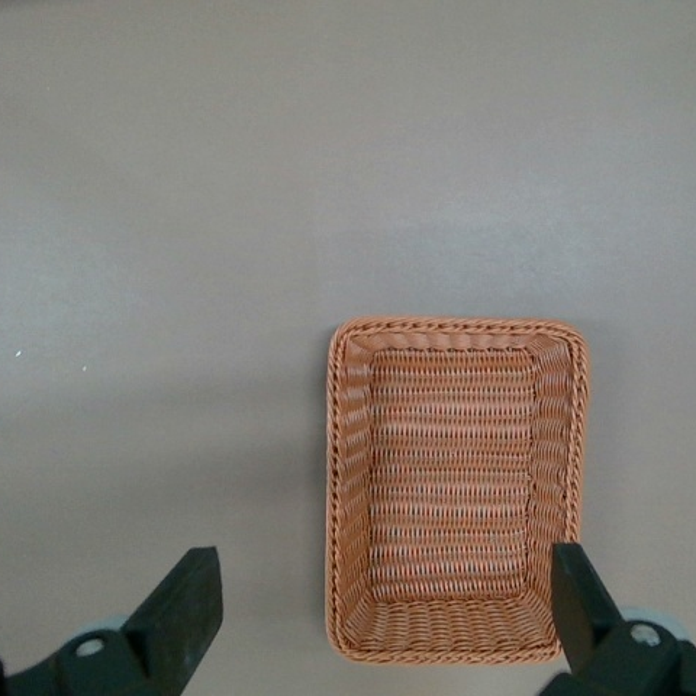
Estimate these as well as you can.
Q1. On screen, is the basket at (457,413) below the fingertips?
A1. no

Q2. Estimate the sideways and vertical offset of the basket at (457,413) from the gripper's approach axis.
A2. 4.9 centimetres to the right, 5.3 centimetres down

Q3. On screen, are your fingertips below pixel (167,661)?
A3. no

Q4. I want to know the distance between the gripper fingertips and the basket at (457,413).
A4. roughly 41.5 centimetres

